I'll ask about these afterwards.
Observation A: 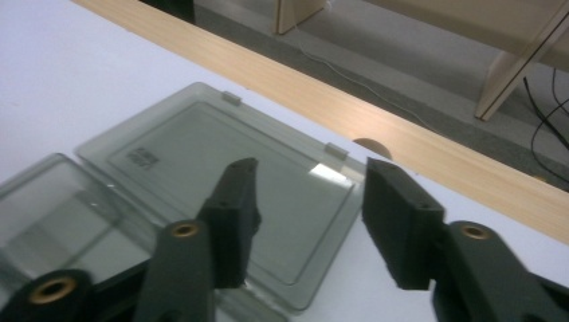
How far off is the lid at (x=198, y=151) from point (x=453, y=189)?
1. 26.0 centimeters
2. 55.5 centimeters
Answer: 1
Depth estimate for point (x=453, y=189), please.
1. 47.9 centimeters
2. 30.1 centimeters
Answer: 2
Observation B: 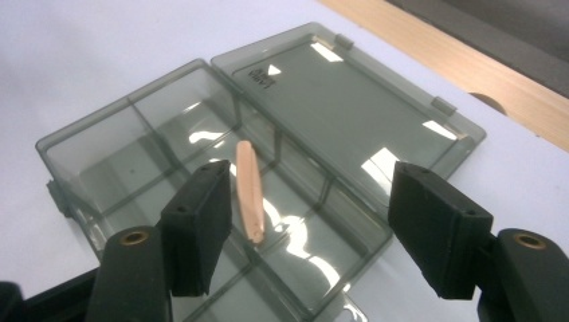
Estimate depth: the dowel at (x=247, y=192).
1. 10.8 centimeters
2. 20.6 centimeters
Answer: 2
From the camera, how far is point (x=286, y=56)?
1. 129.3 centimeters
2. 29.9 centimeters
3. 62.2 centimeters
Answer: 2
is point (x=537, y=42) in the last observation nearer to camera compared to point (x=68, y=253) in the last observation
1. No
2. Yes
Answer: 1
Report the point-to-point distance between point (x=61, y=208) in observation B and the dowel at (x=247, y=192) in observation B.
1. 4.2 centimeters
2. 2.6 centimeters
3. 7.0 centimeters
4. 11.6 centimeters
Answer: 4
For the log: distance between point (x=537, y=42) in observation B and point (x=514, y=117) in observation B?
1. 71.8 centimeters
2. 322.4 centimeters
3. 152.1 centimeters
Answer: 3
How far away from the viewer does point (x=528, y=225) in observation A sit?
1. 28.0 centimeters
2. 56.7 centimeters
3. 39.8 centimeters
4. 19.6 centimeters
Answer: 1
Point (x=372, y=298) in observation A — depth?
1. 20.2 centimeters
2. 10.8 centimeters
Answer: 1
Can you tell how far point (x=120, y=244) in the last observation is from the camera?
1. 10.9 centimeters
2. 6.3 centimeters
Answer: 2
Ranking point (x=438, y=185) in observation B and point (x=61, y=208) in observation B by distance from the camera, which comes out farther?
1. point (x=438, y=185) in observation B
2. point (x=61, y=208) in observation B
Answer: 2
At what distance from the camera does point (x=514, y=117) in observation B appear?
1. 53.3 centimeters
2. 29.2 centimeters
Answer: 2
